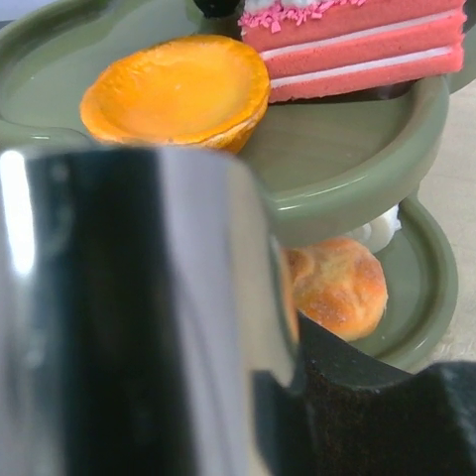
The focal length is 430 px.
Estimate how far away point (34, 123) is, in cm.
18.5
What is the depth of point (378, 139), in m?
0.14
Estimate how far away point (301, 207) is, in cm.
11.9
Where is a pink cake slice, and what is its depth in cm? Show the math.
Pixel: (339, 47)
Opposite edges: (258, 51), (462, 51)
Span in the image = 462 − 258 = 204 px
Physical span ≈ 6.6 cm
Depth = focal length × physical span / span in the image = 430 × 6.6 / 204 = 13.9 cm
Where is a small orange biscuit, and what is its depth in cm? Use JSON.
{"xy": [339, 292], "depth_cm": 22.2}
